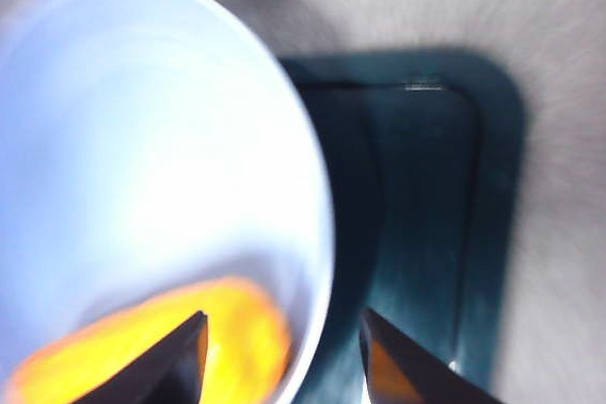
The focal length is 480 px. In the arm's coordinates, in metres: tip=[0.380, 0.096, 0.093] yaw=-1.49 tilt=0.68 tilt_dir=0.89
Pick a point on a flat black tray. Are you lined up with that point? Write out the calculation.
Flat black tray: at (424, 167)
Spot straight below the gripper: (365, 303)
Gap right in the image ~ 0.022 m
Gap up in the image ~ 0.048 m
Image right, in the arm's axes = (cos(yaw), sin(yaw)) = (cos(-1.49), sin(-1.49)) = (0.081, -0.997)
Image up, in the arm's axes = (-sin(yaw), cos(yaw)) = (0.997, 0.081)
Move = gap right * image right + gap up * image up = 0.022 * (0.081, -0.997) + 0.048 * (0.997, 0.081) = (0.050, -0.018) m
New position = tip + move = (0.380, 0.096) + (0.050, -0.018) = (0.430, 0.078) m
Length of the move = sqrt(0.050**2 + (-0.018)**2) = 0.053 m
Lined up (within 0.02 m)? 0.053 >= 0.02, so no
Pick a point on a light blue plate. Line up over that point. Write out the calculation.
Light blue plate: at (124, 146)
Spot straight below the gripper: (365, 303)
Gap right in the image ~ -0.112 m
Gap up in the image ~ 0.065 m
Image right, in the arm's axes = (cos(yaw), sin(yaw)) = (cos(-1.49), sin(-1.49)) = (0.081, -0.997)
Image up, in the arm's axes = (-sin(yaw), cos(yaw)) = (0.997, 0.081)
Move = gap right * image right + gap up * image up = -0.112 * (0.081, -0.997) + 0.065 * (0.997, 0.081) = (0.056, 0.117) m
New position = tip + move = (0.380, 0.096) + (0.056, 0.117) = (0.436, 0.213) m
Length of the move = sqrt(0.056**2 + 0.117**2) = 0.130 m
Already lined up (within 0.02 m)? 0.130 >= 0.02, so no
